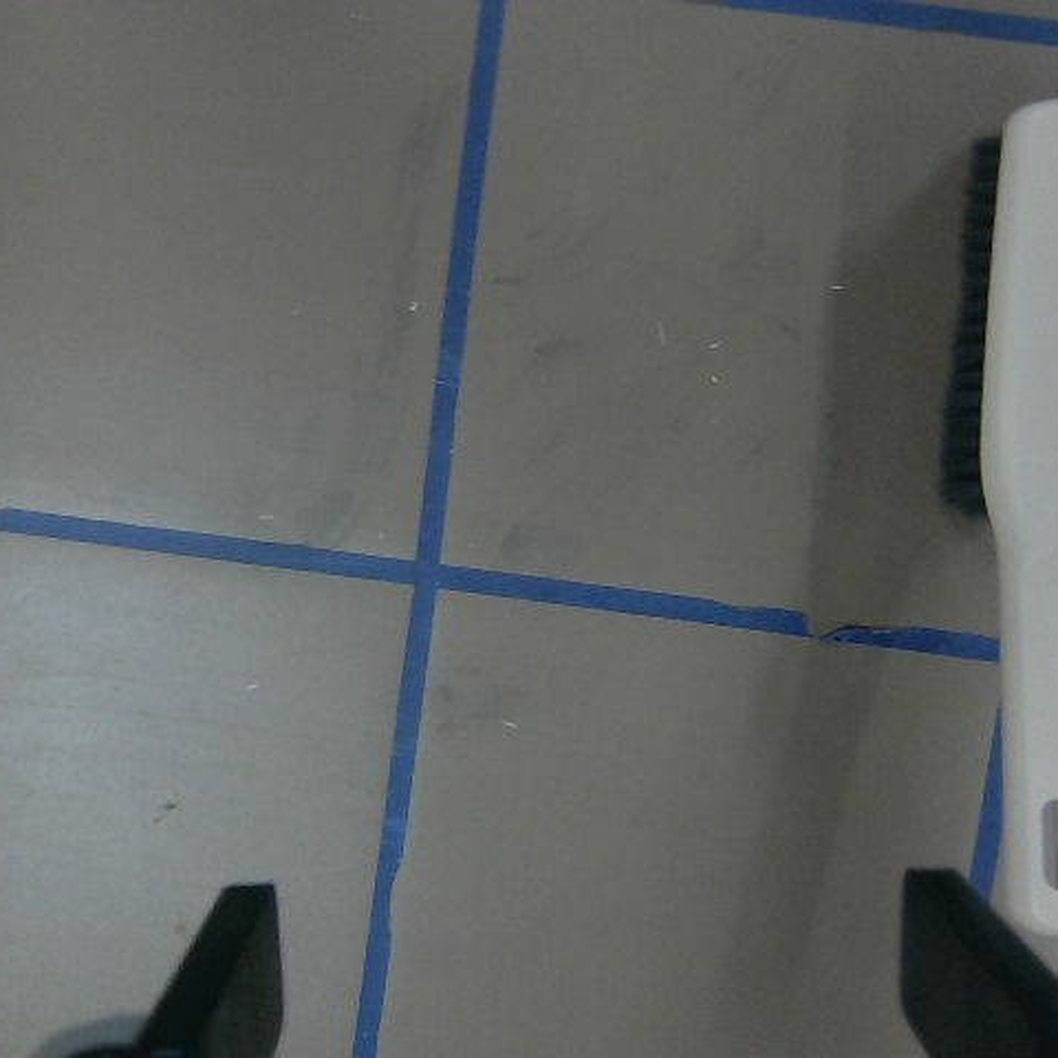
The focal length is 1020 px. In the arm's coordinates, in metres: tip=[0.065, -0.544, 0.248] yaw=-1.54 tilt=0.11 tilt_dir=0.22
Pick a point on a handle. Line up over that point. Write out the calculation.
Handle: pixel (1043, 871)
Where the gripper would land: (556, 676)
Offset right in the picture ≈ 0.151 m
Offset up in the picture ≈ -0.054 m
Picture right, in the arm's axes = (cos(yaw), sin(yaw)) = (cos(-1.54), sin(-1.54)) = (0.031, -1.000)
Picture up, in the arm's axes = (-sin(yaw), cos(yaw)) = (1.000, 0.031)
Move = offset right × picture right + offset up × picture up = 0.151 × (0.031, -1.000) + (-0.054) × (1.000, 0.031) = (-0.049, -0.153) m
Goal = tip + move = (0.065, -0.544) + (-0.049, -0.153) = (0.016, -0.697) m
Distance to move = √((-0.049)² + (-0.153)²) = 0.161 m
Lined up before the move (within 0.02 m)? 0.161 ≥ 0.02, so no
